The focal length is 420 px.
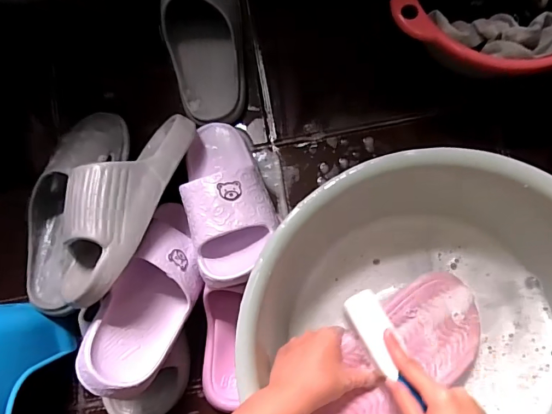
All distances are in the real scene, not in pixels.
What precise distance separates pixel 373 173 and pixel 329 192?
0.160 ft

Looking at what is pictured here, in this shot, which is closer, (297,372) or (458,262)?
(297,372)

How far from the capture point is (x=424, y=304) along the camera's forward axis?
0.458 meters

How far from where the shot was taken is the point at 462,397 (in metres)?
0.348

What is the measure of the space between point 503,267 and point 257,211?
31.0 centimetres

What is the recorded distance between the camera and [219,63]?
62.1 centimetres

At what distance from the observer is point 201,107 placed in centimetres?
61.6

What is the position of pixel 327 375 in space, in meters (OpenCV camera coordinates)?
(0.049, 0.160, 0.380)

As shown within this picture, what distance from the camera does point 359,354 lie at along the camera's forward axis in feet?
1.391

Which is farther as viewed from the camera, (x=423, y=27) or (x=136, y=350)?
(x=423, y=27)

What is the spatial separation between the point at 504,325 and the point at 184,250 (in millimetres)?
393

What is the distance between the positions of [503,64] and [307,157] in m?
0.261

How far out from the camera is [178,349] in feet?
1.678

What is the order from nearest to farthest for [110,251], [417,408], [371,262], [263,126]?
1. [417,408]
2. [110,251]
3. [371,262]
4. [263,126]

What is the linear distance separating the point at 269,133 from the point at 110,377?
0.370 m

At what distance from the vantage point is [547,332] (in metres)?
0.467

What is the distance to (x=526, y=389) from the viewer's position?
0.455 metres

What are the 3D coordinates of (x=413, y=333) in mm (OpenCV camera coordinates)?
(153, 140, 446)

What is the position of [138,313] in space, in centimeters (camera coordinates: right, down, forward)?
(-15.7, 12.3, 47.6)

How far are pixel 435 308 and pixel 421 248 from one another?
8.5 cm

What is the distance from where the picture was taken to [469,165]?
415 mm

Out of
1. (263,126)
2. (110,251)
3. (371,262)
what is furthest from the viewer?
(263,126)

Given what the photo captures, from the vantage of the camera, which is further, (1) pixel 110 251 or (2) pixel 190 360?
(2) pixel 190 360
